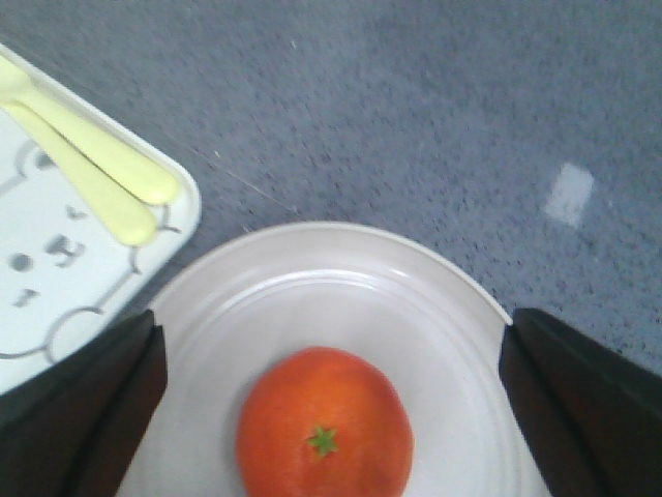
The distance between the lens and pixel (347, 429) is 179 mm.
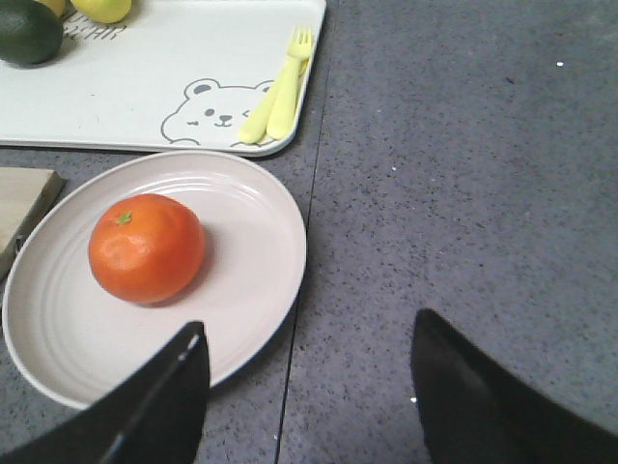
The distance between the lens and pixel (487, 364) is 87 mm.
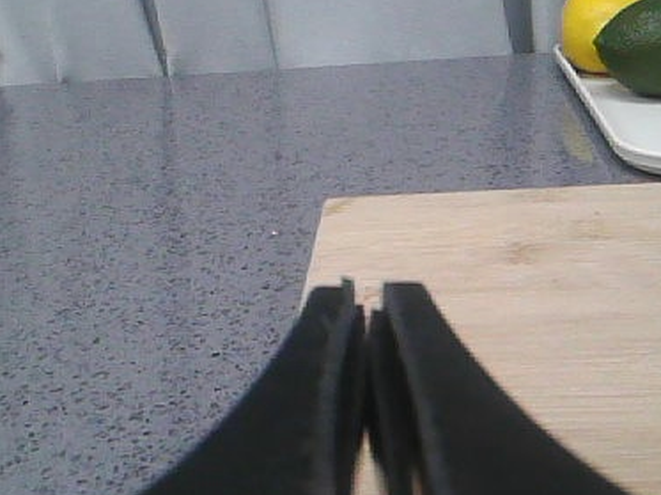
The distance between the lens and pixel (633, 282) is 295 mm.
